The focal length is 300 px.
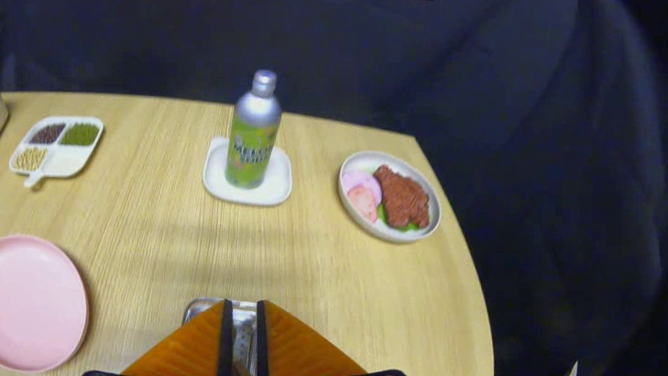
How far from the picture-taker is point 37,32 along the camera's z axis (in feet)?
1.127

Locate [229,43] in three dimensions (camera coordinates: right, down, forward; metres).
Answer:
(-0.188, -0.334, 0.509)

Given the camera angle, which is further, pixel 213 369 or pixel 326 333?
pixel 326 333

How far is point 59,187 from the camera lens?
29.9 cm

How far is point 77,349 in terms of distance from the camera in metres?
0.183

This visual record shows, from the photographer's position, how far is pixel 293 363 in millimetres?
87

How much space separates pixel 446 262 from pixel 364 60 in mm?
467

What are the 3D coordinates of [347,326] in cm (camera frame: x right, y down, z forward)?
(2.7, 18.9, 32.9)

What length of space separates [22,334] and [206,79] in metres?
0.632

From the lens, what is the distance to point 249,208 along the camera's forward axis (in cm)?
40.5

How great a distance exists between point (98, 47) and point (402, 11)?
658 mm

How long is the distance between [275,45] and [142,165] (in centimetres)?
37.0

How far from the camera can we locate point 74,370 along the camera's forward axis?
0.536ft

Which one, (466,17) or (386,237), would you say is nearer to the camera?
(386,237)

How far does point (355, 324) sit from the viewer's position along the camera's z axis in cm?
33.4

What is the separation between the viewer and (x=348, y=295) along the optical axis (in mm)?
361

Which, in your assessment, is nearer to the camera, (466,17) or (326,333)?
(326,333)
